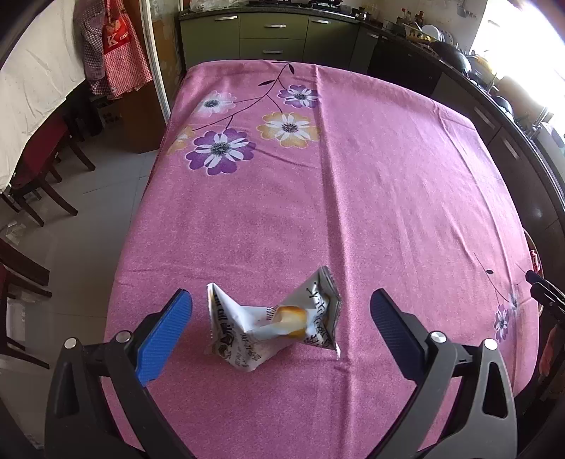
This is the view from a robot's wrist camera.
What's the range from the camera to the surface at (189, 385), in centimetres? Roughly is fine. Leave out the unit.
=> 11
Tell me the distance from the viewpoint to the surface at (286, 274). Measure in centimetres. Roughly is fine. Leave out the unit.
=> 16
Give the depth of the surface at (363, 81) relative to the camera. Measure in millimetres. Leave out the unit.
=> 298
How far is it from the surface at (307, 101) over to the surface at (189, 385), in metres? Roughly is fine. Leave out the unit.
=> 0.35
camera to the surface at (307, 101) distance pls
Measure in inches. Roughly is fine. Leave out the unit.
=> 11
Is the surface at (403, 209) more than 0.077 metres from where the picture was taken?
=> Yes
